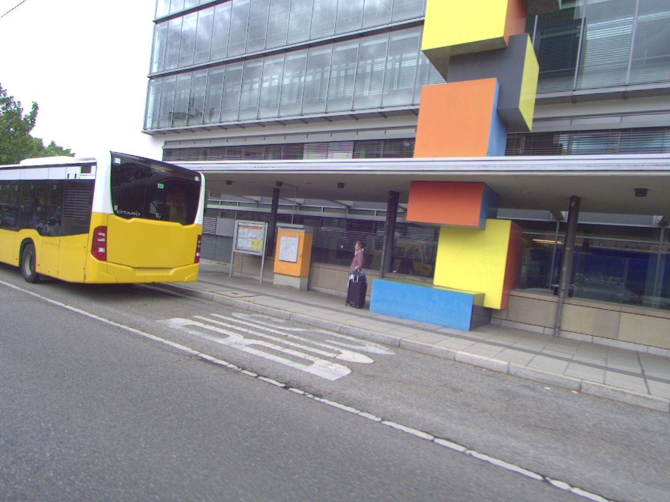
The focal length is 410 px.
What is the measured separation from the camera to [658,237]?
11981mm

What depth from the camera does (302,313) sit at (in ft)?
29.3

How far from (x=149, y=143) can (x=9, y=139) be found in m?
7.30

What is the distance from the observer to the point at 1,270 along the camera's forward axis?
12.2 m

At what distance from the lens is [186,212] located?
32.5ft

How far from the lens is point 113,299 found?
361 inches

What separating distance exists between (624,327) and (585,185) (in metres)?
3.23

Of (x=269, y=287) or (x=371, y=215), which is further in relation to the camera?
(x=371, y=215)

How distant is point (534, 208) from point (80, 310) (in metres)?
11.6

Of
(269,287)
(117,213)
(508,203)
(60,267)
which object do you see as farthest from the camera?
(269,287)

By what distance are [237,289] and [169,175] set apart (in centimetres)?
350

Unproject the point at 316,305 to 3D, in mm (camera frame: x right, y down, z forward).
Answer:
(-442, 1300, 10137)

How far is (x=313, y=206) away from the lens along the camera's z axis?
18.8 metres

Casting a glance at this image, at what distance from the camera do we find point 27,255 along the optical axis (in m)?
10.4

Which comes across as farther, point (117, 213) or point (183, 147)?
point (183, 147)

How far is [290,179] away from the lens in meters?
12.3

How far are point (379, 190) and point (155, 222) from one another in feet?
20.5

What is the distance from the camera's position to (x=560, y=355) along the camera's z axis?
7369mm

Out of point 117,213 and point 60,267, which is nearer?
point 117,213

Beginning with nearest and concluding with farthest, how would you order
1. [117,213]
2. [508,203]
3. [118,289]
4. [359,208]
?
1. [117,213]
2. [118,289]
3. [508,203]
4. [359,208]

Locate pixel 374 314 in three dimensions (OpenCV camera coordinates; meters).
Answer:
(0.96, 1.48, 9.85)

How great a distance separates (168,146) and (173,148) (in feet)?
1.43

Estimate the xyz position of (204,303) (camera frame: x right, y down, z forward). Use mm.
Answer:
(-3146, 1228, 10022)
